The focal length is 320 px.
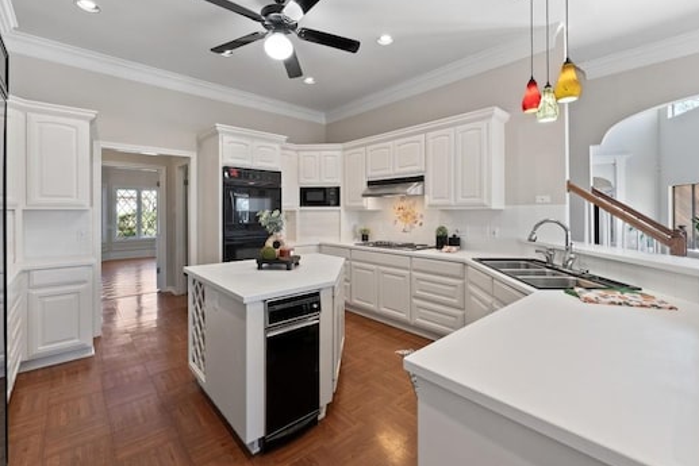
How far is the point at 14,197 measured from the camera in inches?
100

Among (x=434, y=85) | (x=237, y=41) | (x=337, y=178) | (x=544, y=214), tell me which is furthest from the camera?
(x=337, y=178)

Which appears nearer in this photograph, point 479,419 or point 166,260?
point 479,419

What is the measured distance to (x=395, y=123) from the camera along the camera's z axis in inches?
174

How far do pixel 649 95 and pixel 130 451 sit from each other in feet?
17.6

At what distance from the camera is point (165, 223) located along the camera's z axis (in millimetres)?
5166

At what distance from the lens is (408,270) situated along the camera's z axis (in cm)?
350

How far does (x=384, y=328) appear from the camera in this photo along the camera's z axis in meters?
3.65

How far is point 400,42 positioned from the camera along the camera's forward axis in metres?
3.14

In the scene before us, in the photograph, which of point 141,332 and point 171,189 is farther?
point 171,189

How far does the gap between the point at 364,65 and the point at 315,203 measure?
1969 millimetres

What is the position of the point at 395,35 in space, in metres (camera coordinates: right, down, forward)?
(0.44, -1.93, 3.00)

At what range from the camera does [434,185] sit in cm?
359

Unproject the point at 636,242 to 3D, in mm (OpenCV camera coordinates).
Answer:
(4823, 135, 5507)

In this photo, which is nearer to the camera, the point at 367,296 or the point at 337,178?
the point at 367,296

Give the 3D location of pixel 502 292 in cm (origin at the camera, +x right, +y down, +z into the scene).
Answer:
(111, 42, 237)

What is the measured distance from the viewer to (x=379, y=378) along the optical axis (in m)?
2.56

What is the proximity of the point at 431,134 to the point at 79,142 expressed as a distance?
352 centimetres

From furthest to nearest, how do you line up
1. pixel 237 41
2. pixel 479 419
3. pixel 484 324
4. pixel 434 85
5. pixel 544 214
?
pixel 434 85
pixel 544 214
pixel 237 41
pixel 484 324
pixel 479 419

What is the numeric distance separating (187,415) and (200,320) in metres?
0.58

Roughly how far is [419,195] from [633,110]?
2419mm

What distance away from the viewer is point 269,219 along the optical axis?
7.52 ft

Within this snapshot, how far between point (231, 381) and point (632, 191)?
8.54m
